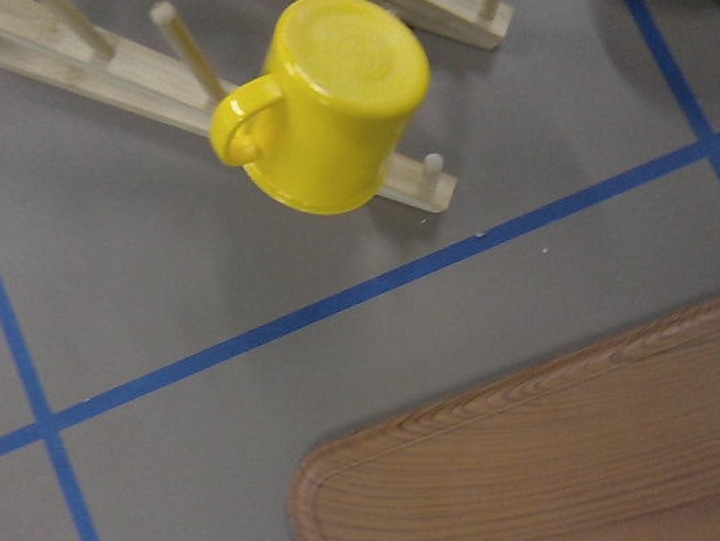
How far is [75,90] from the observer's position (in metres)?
0.354

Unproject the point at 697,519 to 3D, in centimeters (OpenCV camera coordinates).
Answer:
(16.6, 12.3, 31.5)

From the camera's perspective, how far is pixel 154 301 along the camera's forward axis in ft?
1.150

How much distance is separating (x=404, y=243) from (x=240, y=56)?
0.469 ft

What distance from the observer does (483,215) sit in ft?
1.157

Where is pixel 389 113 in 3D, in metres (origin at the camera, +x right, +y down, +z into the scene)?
(0.012, -0.061, 0.250)

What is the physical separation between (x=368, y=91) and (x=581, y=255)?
0.167m

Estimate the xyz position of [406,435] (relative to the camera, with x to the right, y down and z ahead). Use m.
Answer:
(0.024, 0.084, 0.323)

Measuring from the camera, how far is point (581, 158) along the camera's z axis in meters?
0.356

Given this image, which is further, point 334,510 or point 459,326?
point 459,326

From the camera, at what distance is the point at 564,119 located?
359 millimetres

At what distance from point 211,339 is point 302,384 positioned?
0.186ft

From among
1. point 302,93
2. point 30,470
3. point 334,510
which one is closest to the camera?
point 302,93

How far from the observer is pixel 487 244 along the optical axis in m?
0.350

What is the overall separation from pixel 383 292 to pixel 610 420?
0.132 m

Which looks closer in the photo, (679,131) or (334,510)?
(334,510)

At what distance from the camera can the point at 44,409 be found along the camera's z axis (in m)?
0.345

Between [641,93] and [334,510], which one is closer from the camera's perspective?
[334,510]

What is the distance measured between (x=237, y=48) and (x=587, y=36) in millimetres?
198

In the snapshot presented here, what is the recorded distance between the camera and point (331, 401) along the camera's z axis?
342 mm

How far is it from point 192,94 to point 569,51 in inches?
8.28

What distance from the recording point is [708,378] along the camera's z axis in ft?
1.064

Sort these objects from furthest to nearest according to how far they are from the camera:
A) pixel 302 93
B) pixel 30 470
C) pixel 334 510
1. pixel 30 470
2. pixel 334 510
3. pixel 302 93
